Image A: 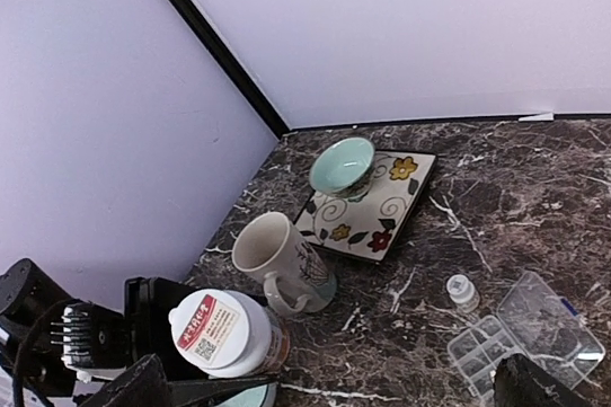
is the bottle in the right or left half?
right
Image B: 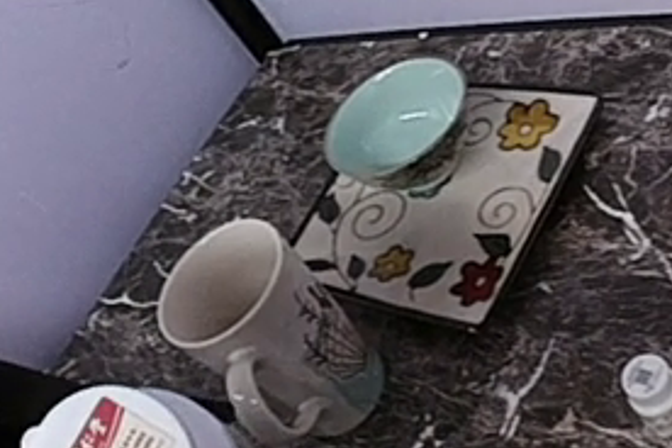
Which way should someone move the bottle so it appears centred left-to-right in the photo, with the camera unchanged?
left
